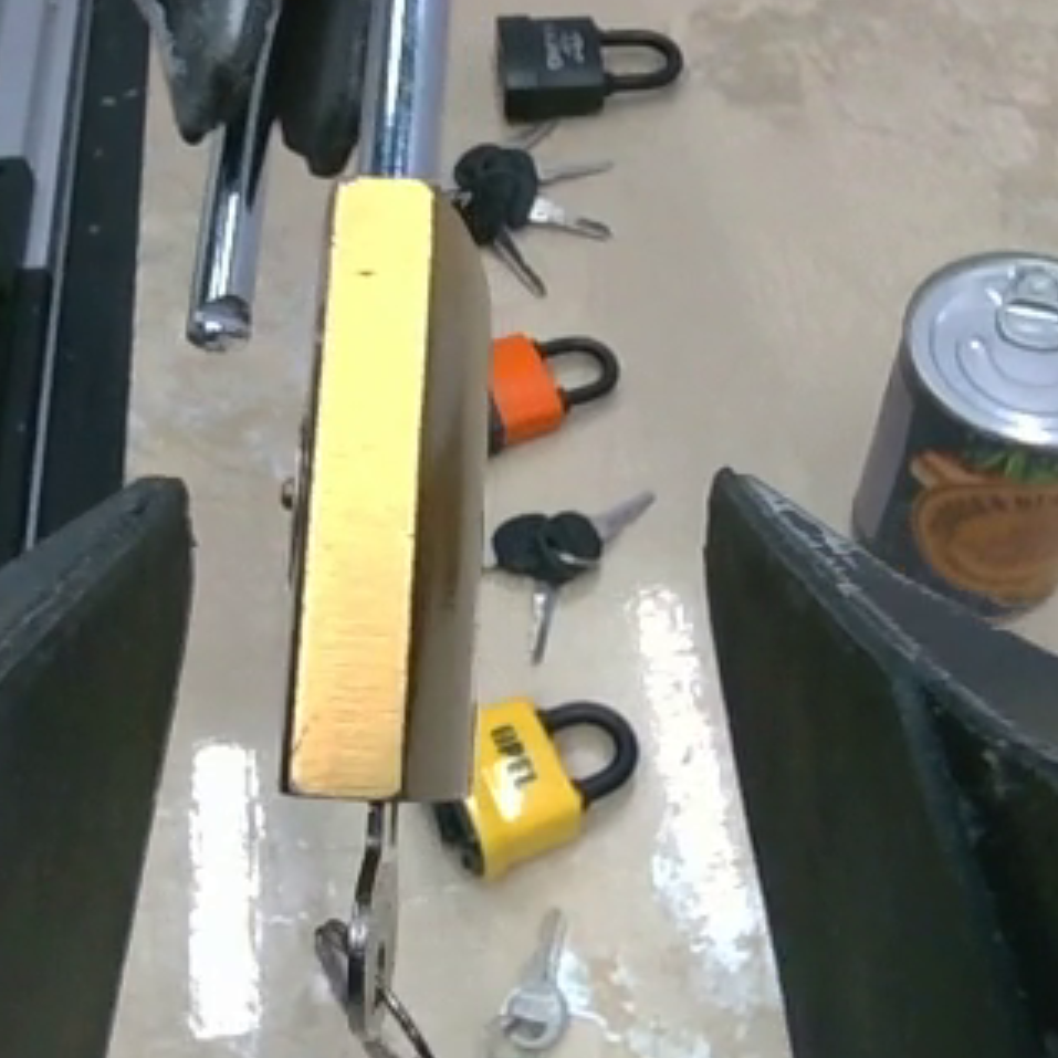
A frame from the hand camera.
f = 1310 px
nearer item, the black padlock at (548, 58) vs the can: The can.
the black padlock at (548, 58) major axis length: 3 inches.
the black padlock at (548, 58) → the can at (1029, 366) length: 12 inches.
